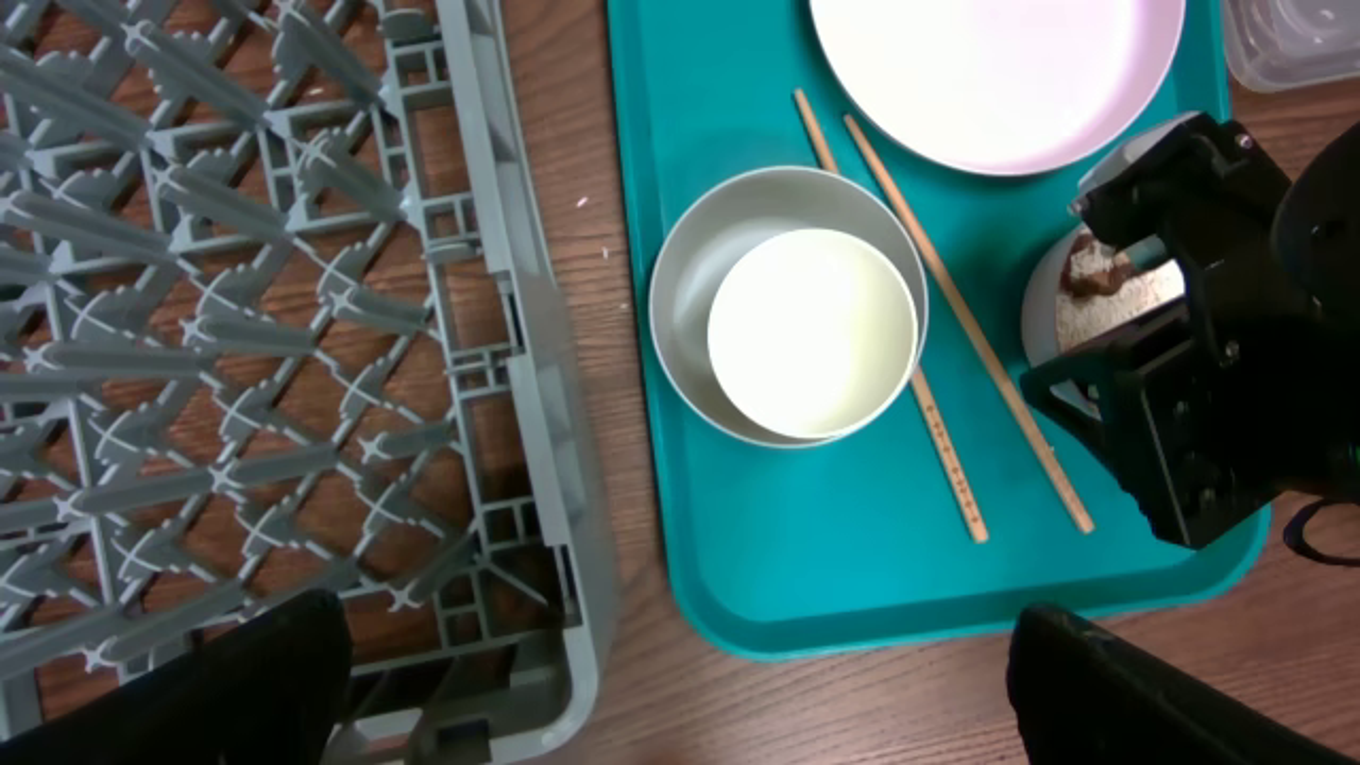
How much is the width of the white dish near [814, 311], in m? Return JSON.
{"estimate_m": 0.077}
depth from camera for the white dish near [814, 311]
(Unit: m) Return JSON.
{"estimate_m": 0.254}
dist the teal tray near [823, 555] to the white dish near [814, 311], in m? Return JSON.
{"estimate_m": 0.144}
